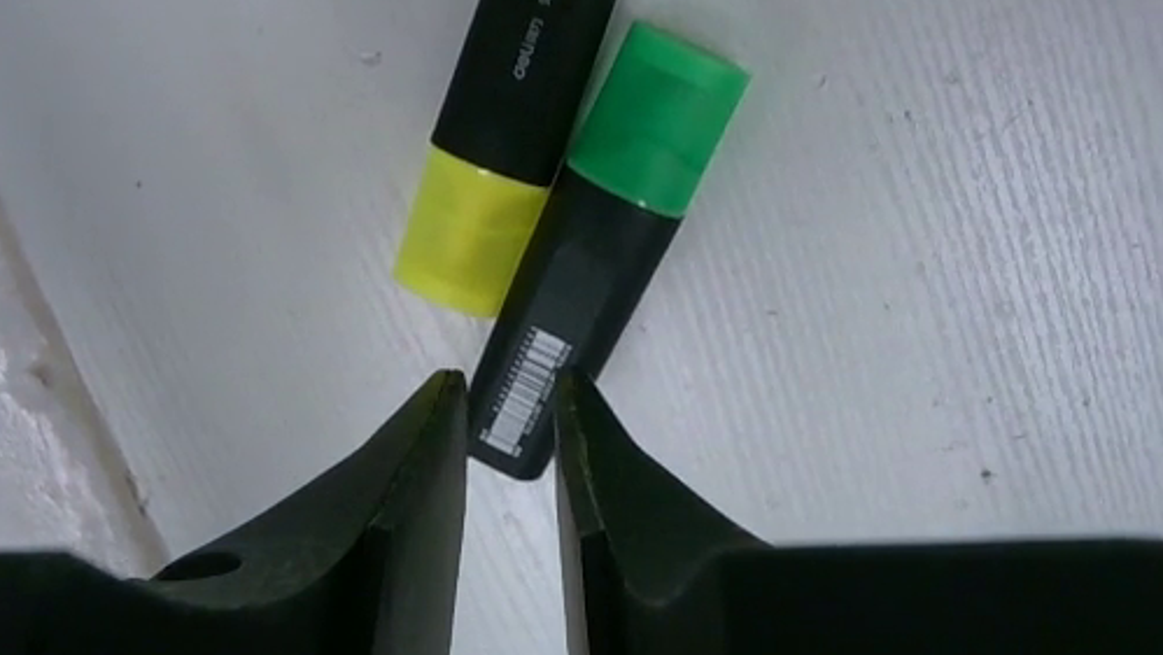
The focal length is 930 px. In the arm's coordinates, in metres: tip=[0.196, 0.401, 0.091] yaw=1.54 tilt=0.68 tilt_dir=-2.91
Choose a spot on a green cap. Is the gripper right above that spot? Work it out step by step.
Green cap: at (670, 96)
Going straight down, the gripper lands at: (563, 313)
Error right in the image ≈ 0.022 m
Error up in the image ≈ 0.045 m
Image right, in the arm's axes = (cos(yaw), sin(yaw)) = (cos(1.54), sin(1.54)) = (0.031, 1.000)
Image up, in the arm's axes = (-sin(yaw), cos(yaw)) = (-1.000, 0.031)
Move = error right * image right + error up * image up = 0.022 * (0.031, 1.000) + 0.045 * (-1.000, 0.031) = (-0.044, 0.023) m
Goal = tip + move = (0.196, 0.401) + (-0.044, 0.023) = (0.152, 0.424) m
Distance to move = sqrt((-0.044)^2 + 0.023^2) = 0.050 m
Lined up (within 0.02 m)? 0.050 >= 0.02, so no
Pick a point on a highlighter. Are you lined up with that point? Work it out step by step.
Highlighter: at (534, 33)
Going straight down, the gripper lands at: (563, 313)
Error right in the image ≈ -0.006 m
Error up in the image ≈ 0.057 m
Image right, in the arm's axes = (cos(yaw), sin(yaw)) = (cos(1.54), sin(1.54)) = (0.031, 1.000)
Image up, in the arm's axes = (-sin(yaw), cos(yaw)) = (-1.000, 0.031)
Move = error right * image right + error up * image up = -0.006 * (0.031, 1.000) + 0.057 * (-1.000, 0.031) = (-0.057, -0.004) m
Goal = tip + move = (0.196, 0.401) + (-0.057, -0.004) = (0.139, 0.397) m
Distance to move = sqrt((-0.057)^2 + (-0.004)^2) = 0.057 m
Lined up (within 0.02 m)? 0.057 >= 0.02, so no
